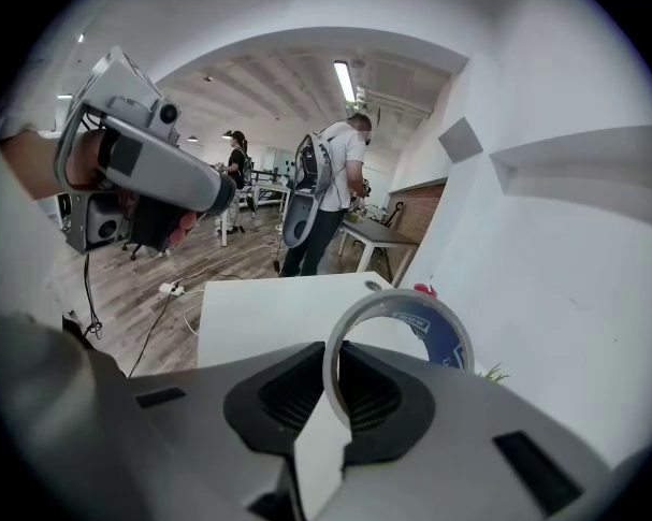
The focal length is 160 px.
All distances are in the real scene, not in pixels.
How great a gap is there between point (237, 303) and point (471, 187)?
1.086 m

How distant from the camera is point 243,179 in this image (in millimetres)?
2150

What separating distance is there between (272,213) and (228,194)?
437.0cm

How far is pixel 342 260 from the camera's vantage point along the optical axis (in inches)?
106.76

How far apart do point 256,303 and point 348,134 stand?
1.159m

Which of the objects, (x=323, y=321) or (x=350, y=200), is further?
(x=350, y=200)

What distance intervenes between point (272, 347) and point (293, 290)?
0.189 metres

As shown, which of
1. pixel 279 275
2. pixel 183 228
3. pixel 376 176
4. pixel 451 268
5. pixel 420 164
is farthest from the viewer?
pixel 376 176

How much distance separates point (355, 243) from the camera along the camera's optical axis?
3660mm

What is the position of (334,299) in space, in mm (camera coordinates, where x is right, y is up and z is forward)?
(24, -111, 457)

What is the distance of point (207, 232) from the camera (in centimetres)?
224.8

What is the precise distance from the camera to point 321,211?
1.196m

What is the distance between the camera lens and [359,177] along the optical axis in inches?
39.77

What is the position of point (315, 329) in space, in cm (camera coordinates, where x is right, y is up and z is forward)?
(-2.5, -15.3, 34.5)

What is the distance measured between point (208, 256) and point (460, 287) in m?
2.408

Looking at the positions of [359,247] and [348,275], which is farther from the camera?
[359,247]

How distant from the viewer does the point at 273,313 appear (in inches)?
14.07

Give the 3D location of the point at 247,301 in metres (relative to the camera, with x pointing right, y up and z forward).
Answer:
(-0.189, -0.098, 0.366)

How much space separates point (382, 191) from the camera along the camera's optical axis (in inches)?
182.82

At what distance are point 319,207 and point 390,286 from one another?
2.726 ft

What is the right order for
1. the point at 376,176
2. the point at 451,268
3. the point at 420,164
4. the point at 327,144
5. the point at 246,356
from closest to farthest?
the point at 246,356 < the point at 451,268 < the point at 327,144 < the point at 420,164 < the point at 376,176

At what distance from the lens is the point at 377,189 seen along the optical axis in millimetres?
4658

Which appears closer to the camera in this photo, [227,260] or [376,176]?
[227,260]
